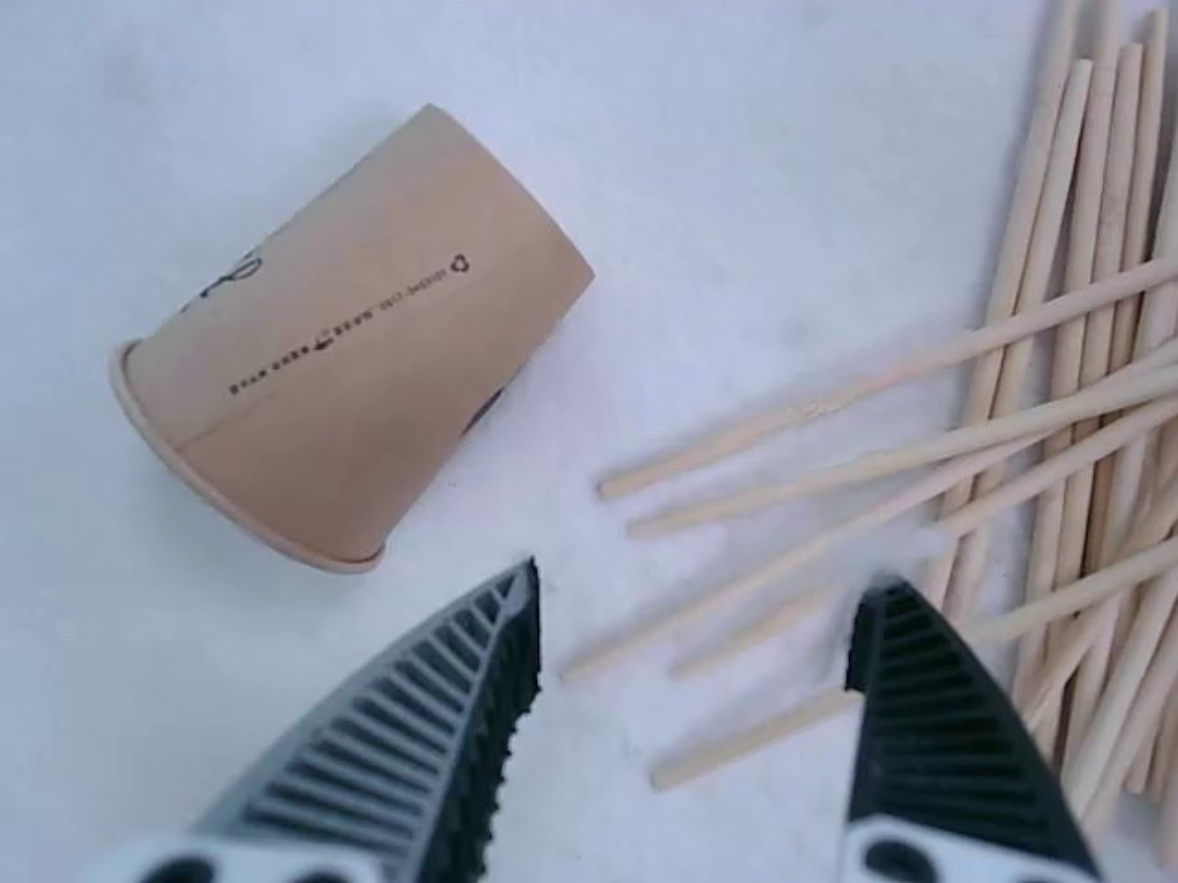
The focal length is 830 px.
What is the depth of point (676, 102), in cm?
20.1
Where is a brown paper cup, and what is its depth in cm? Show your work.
Pixel: (313, 387)
Opposite edges: (206, 497), (518, 185)
Apparent span = √((518 - 206)² + (497 - 185)²) = 441 px
Physical span ≈ 8.3 cm
Distance from the camera = focal length × physical span / apparent span = 830 × 8.3 / 441 = 15.6 cm
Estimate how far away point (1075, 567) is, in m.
0.193
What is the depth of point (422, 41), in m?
0.210
